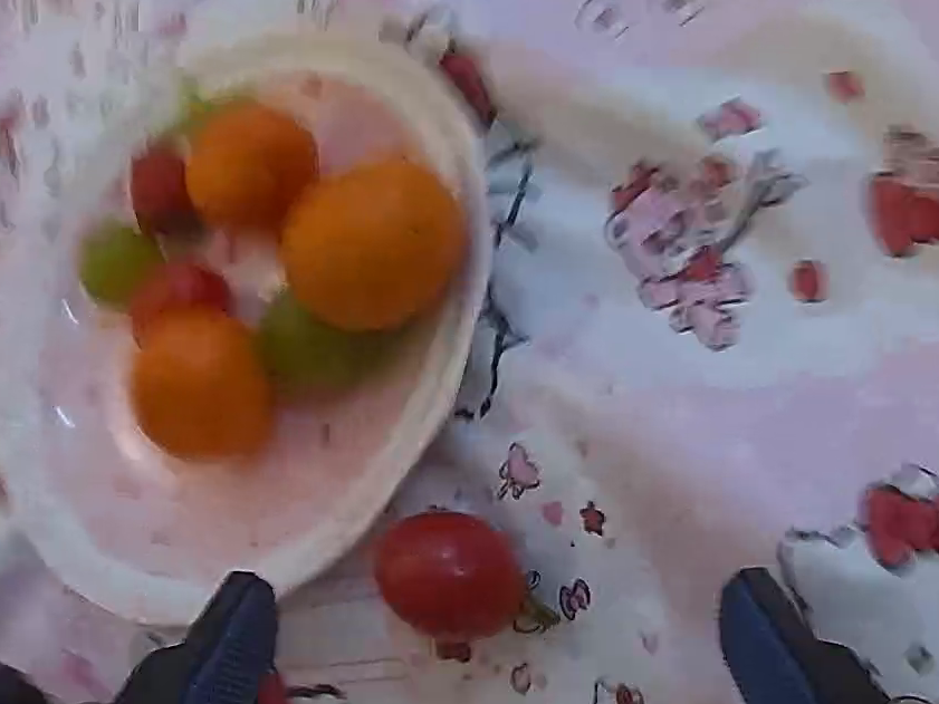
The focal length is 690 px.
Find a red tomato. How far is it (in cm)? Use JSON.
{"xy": [448, 575], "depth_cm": 14.4}
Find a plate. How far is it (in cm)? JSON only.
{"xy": [137, 530], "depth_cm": 19.9}
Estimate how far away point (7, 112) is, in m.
0.286
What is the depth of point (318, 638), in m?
0.175
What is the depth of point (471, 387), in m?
0.171
